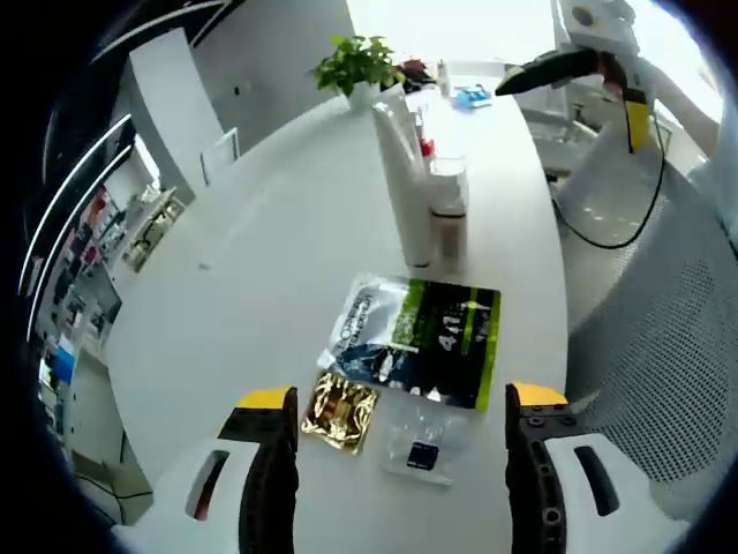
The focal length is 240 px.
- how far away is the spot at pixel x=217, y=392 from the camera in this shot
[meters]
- 0.222 m
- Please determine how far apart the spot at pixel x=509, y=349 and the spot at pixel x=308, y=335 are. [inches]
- 8.0 in
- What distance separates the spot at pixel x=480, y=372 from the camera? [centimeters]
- 19.1 cm
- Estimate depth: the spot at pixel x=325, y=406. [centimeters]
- 19.9 cm
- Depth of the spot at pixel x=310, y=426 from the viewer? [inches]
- 7.5 in
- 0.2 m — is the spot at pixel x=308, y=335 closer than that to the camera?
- no
